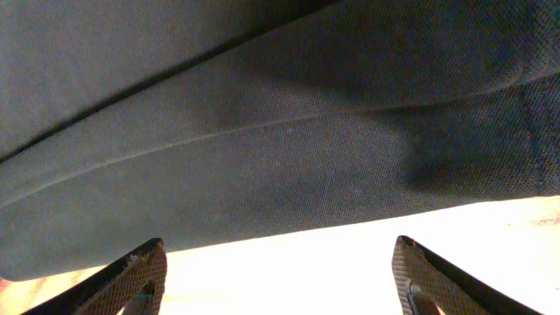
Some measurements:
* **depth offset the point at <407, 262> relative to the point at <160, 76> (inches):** -2.2
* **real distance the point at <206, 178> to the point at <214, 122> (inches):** 1.5
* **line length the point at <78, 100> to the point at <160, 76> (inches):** 2.4
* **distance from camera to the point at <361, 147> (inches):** 4.8
